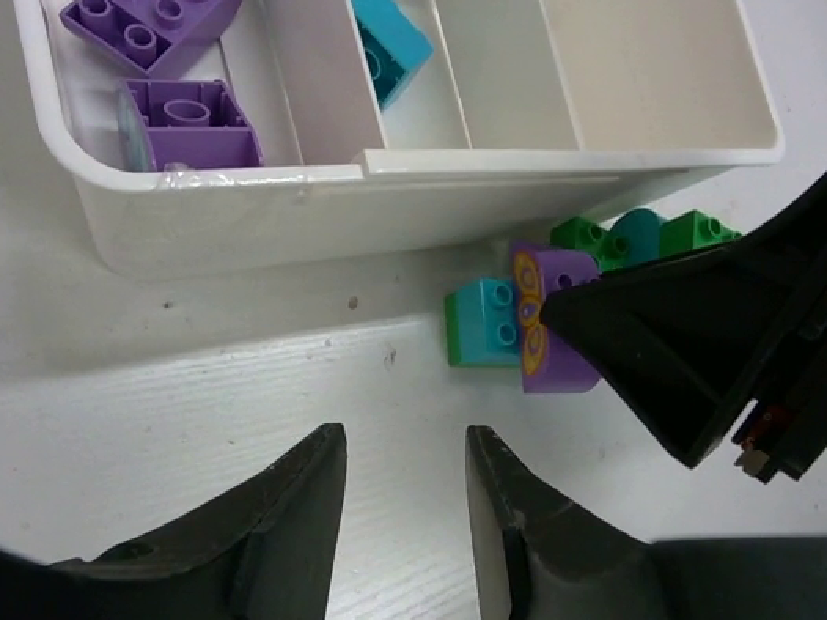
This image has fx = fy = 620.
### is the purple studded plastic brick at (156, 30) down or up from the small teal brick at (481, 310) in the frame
up

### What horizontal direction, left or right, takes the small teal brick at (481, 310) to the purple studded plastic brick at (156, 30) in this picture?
left

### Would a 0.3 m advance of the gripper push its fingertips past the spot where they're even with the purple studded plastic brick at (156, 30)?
yes

